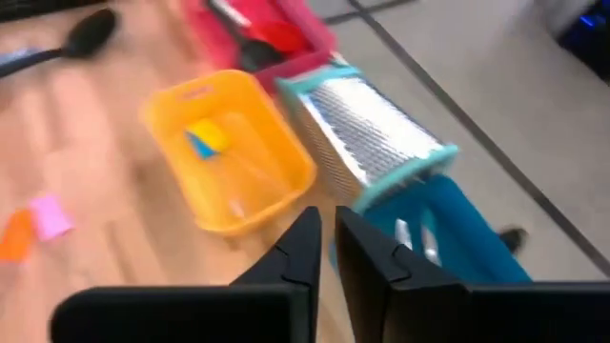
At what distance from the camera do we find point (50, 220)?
37.0 cm

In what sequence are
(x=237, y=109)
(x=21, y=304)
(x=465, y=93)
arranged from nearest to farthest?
(x=21, y=304)
(x=237, y=109)
(x=465, y=93)

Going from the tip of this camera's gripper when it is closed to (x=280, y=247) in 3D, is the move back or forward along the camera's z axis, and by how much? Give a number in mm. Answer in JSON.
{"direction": "back", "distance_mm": 35}

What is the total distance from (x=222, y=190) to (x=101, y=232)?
152 mm

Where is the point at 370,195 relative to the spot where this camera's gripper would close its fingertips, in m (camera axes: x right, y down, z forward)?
(0.059, 0.009, 0.218)

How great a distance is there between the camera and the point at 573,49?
6.867 ft

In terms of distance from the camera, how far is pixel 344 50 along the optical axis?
6.070 ft

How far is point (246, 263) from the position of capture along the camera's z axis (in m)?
0.38

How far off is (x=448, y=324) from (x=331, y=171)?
0.35m

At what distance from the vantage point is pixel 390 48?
192.2 cm

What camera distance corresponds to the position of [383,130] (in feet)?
1.22

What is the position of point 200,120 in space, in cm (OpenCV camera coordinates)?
(-15.0, -7.1, 44.9)

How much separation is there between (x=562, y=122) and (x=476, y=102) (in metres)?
0.54

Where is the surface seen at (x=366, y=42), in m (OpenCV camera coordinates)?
(0.382, -0.787, 1.914)

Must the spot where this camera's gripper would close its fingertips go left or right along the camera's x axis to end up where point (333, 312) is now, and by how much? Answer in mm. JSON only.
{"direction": "right", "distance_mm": 24}

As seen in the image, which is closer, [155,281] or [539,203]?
[155,281]

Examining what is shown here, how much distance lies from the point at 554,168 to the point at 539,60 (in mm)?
858

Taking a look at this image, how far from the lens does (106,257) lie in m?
0.36

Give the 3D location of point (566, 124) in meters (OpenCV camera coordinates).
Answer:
(1.544, -0.269, 1.813)

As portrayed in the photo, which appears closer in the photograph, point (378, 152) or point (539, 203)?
point (378, 152)

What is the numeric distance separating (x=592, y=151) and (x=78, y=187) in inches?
92.25

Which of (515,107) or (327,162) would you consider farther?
(515,107)

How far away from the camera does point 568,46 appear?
2114mm

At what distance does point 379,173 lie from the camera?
337mm

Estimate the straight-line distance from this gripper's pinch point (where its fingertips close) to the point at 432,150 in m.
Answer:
0.28

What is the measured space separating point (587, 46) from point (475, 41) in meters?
0.72

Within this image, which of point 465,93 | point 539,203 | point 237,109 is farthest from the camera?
point 465,93
